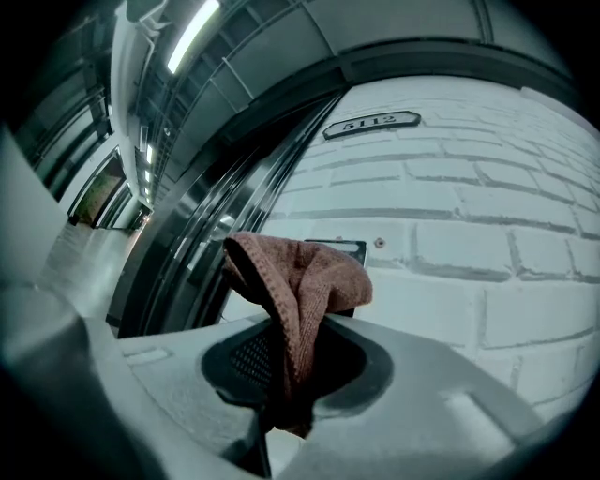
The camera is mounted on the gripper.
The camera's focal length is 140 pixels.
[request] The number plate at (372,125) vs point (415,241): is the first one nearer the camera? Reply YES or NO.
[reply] NO
